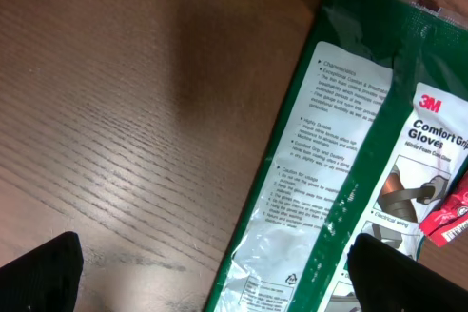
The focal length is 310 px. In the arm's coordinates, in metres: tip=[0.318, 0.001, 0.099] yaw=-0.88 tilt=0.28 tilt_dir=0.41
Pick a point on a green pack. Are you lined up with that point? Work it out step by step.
Green pack: pixel (402, 77)
Going straight down, the gripper lands at: (198, 161)
Offset right in the picture ~ 0.124 m
Offset up in the picture ~ 0.056 m
Picture right, in the arm's axes = (cos(yaw), sin(yaw)) = (cos(-0.88), sin(-0.88)) = (0.637, -0.771)
Picture up, in the arm's axes = (-sin(yaw), cos(yaw)) = (0.771, 0.637)
Move = offset right * picture right + offset up * picture up = 0.124 * (0.637, -0.771) + 0.056 * (0.771, 0.637) = (0.122, -0.060) m
New position = tip + move = (0.318, 0.001) + (0.122, -0.060) = (0.440, -0.059) m
Distance to move = sqrt(0.122**2 + (-0.060)**2) = 0.136 m
Lined up (within 0.02 m)? 0.136 >= 0.02, so no
